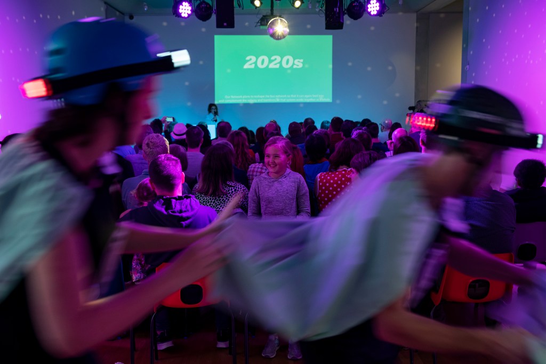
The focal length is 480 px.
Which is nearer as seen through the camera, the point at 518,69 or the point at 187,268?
the point at 187,268

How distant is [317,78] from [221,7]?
4.21 meters

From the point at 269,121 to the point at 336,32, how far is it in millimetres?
2987

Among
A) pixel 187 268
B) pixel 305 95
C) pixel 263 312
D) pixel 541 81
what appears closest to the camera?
pixel 187 268

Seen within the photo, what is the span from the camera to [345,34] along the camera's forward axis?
42.0ft

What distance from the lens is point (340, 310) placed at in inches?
41.2

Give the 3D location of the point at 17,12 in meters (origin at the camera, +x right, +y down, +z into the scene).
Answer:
(-3.60, -2.39, 6.71)

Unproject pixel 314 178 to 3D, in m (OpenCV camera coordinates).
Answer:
(0.38, -0.03, 4.30)

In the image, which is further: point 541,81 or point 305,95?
point 305,95

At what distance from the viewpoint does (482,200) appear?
319 cm

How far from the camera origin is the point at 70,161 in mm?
925

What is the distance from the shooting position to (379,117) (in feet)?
42.9

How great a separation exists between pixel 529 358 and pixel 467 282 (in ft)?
6.87

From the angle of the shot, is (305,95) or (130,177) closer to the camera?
(130,177)

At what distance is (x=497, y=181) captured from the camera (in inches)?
48.1

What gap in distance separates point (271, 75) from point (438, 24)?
4.64 metres

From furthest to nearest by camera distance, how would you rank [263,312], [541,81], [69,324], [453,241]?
[541,81]
[453,241]
[263,312]
[69,324]

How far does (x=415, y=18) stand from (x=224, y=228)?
13.0 metres

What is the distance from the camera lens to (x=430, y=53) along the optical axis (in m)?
12.8

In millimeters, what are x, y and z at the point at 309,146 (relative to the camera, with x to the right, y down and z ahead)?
(338, -331, 4406)

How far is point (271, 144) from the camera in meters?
3.72

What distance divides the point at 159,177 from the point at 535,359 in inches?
91.2

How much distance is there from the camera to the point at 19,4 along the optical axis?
267 inches
